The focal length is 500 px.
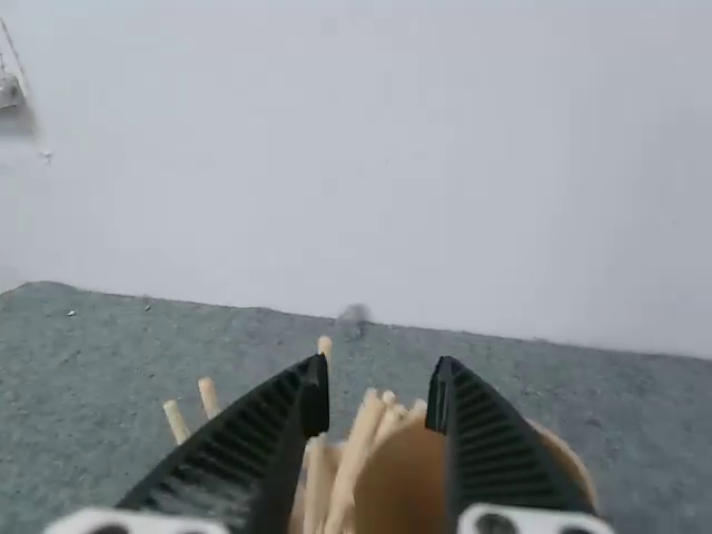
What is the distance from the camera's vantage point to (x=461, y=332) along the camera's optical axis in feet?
1.58

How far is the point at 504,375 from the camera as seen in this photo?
418 mm

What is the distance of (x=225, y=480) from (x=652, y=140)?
36.6cm

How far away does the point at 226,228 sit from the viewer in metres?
0.52

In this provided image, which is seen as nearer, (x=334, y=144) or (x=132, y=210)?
(x=334, y=144)

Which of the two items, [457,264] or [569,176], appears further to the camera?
[457,264]

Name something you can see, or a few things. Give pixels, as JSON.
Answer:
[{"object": "paper cup", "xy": [406, 484]}]

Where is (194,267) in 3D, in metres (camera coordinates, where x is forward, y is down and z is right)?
(0.567, 0.008, -0.175)

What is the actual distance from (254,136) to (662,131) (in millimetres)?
316

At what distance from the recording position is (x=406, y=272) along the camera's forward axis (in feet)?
1.56

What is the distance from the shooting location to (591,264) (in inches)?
16.19

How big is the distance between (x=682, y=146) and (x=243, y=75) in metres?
0.33

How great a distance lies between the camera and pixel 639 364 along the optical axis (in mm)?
408

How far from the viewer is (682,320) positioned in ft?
1.33

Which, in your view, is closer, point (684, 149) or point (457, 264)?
point (684, 149)

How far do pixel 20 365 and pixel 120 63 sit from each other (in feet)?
1.06

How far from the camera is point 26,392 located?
491 mm

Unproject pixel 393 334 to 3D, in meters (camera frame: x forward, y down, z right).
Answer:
(0.485, 0.071, 0.041)
